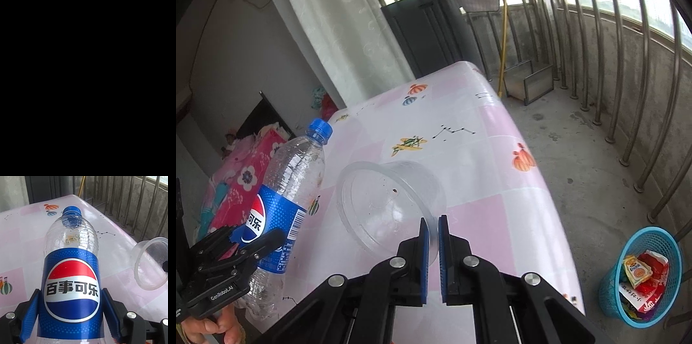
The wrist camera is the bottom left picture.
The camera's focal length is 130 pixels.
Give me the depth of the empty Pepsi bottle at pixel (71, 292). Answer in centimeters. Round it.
9 centimeters or so.
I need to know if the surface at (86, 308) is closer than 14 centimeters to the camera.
yes
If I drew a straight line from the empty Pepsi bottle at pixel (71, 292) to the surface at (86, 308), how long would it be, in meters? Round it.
About 0.02 meters apart.
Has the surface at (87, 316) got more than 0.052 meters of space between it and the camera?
yes
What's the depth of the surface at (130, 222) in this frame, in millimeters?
Maybe 1367 millimeters.
